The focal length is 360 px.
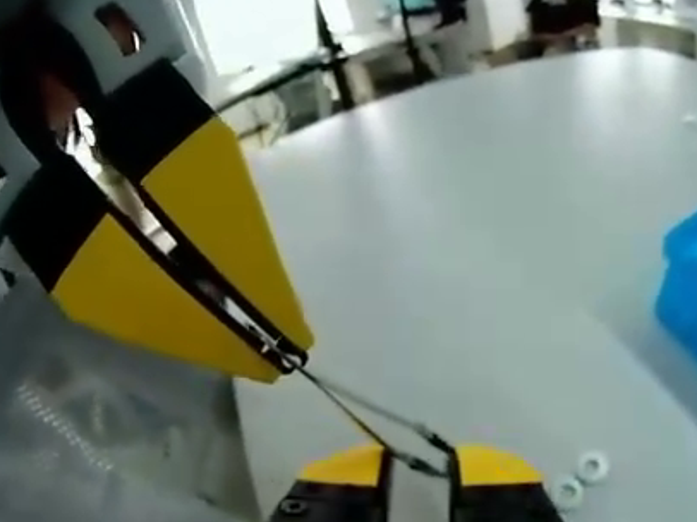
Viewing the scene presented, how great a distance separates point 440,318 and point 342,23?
12.099 ft

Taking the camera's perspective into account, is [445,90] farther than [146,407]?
Yes

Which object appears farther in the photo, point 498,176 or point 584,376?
point 498,176

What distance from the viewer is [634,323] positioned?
154mm

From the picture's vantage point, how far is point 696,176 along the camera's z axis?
8.57 inches

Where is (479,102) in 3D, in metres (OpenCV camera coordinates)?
(0.191, -0.245, 0.491)

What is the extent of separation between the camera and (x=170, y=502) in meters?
0.157

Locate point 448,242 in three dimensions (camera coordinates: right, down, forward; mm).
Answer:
(74, -13, 262)

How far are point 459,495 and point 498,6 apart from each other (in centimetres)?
393.9

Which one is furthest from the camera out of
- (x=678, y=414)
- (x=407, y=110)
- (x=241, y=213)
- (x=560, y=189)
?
(x=407, y=110)

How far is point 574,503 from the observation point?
0.343 feet

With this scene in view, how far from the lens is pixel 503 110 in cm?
43.8

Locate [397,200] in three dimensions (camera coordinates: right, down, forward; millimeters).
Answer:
(44, -57, 332)

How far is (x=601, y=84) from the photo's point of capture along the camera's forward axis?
17.64 inches

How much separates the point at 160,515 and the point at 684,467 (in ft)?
0.876

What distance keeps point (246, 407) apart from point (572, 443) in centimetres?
18.2

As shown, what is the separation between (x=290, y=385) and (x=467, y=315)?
0.375 ft

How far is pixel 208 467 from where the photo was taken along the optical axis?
18.1 cm

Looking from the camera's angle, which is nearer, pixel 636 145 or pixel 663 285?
pixel 663 285

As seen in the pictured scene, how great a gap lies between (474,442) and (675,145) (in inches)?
15.20

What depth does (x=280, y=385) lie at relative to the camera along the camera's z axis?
0.213 meters

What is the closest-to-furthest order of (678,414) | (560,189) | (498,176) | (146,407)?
(678,414)
(146,407)
(560,189)
(498,176)

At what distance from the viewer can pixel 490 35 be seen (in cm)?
303.5
